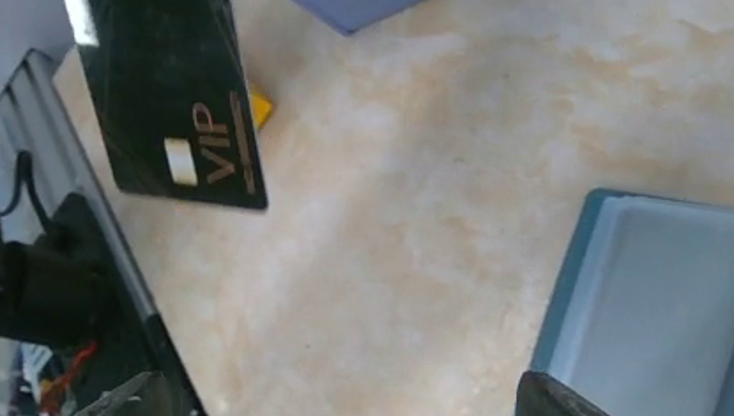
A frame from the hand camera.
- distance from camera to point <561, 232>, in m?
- 0.325 m.
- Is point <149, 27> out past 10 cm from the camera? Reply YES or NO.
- YES
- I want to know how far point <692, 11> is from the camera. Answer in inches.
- Close to 12.6 in.
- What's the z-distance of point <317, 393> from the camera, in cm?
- Looks like 38.1 cm.
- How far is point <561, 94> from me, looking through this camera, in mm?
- Estimated at 347 mm.
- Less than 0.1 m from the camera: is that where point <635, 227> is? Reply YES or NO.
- NO
